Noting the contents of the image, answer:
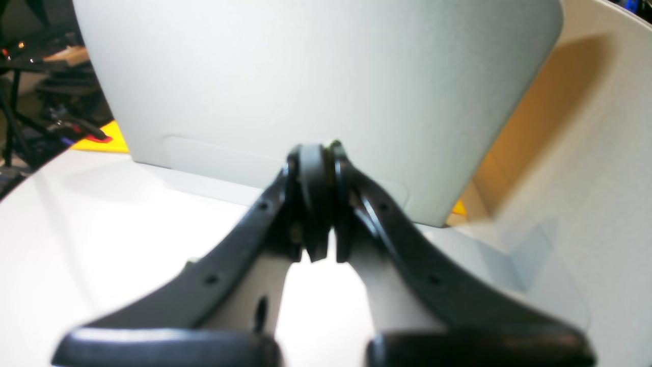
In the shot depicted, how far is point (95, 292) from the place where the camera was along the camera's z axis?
0.42 m

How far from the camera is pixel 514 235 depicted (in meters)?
0.57

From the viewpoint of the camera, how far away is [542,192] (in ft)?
1.69

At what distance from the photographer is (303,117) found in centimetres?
48.9

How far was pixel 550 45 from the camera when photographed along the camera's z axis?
0.35m

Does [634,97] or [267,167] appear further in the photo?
[267,167]

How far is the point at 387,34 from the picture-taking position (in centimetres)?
37.6

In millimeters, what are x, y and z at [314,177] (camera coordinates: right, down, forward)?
(-4, -2, 97)

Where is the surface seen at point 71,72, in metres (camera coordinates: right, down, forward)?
(-0.678, -0.296, 0.729)

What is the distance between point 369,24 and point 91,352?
1.377ft

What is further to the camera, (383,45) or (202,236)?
(202,236)

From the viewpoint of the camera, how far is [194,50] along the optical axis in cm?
44.6

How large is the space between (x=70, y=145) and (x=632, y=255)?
1.15m

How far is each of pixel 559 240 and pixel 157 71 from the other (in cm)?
74.5

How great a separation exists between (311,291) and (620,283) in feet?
1.41

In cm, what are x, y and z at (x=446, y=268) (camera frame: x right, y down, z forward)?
(2.6, 1.9, 6.1)

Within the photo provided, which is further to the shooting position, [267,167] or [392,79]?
[267,167]

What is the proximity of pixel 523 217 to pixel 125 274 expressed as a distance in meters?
0.73

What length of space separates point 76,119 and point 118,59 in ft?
1.23

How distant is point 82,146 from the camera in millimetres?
678

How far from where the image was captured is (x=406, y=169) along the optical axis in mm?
526
